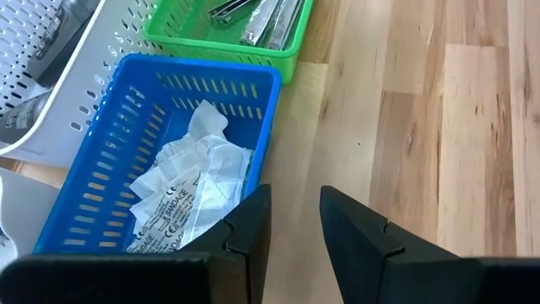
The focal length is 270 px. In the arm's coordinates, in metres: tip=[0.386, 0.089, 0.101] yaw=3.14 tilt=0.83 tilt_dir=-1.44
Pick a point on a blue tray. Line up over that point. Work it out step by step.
Blue tray: at (110, 182)
Going straight down, the gripper lands at: (306, 239)
Offset right in the image: about -0.127 m
Offset up in the image: about 0.034 m
Image right, in the arm's axes = (cos(yaw), sin(yaw)) = (cos(3.14), sin(3.14)) = (-1.000, 0.002)
Image up, in the arm's axes = (-sin(yaw), cos(yaw)) = (-0.002, -1.000)
Move = offset right * image right + offset up * image up = -0.127 * (-1.000, 0.002) + 0.034 * (-0.002, -1.000) = (0.127, -0.034) m
Goal = tip + move = (0.386, 0.089) + (0.127, -0.034) = (0.513, 0.055) m
Distance to move = sqrt(0.127^2 + (-0.034)^2) = 0.131 m
Already lined up (within 0.02 m)? 0.131 >= 0.02, so no
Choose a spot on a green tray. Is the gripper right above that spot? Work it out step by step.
Green tray: at (229, 35)
Going straight down, the gripper lands at: (306, 239)
Offset right in the image: about -0.057 m
Offset up in the image: about 0.177 m
Image right, in the arm's axes = (cos(yaw), sin(yaw)) = (cos(3.14), sin(3.14)) = (-1.000, 0.002)
Image up, in the arm's axes = (-sin(yaw), cos(yaw)) = (-0.002, -1.000)
Move = offset right * image right + offset up * image up = -0.057 * (-1.000, 0.002) + 0.177 * (-0.002, -1.000) = (0.057, -0.177) m
Goal = tip + move = (0.386, 0.089) + (0.057, -0.177) = (0.443, -0.088) m
Distance to move = sqrt(0.057^2 + (-0.177)^2) = 0.186 m
Lined up (within 0.02 m)? 0.186 >= 0.02, so no
